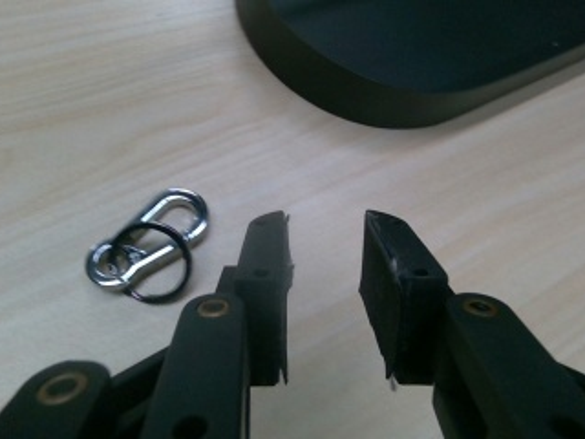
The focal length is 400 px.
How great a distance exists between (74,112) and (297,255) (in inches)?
4.25

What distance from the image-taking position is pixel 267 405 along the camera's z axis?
0.14 metres

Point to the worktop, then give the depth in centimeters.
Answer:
[10,110], 15.5 centimeters

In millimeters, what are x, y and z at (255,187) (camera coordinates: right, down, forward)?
(-16, -13, 166)

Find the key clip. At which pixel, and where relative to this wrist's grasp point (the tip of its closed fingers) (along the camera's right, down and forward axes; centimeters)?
[145, 244], offset (-6.3, 0.2, 3.5)

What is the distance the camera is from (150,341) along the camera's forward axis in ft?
0.45

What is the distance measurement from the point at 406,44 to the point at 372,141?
66 mm

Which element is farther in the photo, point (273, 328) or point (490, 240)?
point (490, 240)

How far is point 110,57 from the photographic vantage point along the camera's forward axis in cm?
17.2

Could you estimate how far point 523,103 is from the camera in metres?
0.21

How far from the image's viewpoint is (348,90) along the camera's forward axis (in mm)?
168

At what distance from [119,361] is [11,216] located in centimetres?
6.6

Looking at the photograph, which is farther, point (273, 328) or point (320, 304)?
point (320, 304)

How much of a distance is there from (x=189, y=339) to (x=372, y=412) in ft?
0.36

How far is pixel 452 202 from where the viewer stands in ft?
0.60

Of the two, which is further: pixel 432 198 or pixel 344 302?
pixel 432 198

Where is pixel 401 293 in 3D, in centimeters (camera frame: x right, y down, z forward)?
(2.1, 1.4, 7.6)

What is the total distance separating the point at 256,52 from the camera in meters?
0.19

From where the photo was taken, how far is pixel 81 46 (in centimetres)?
17.0
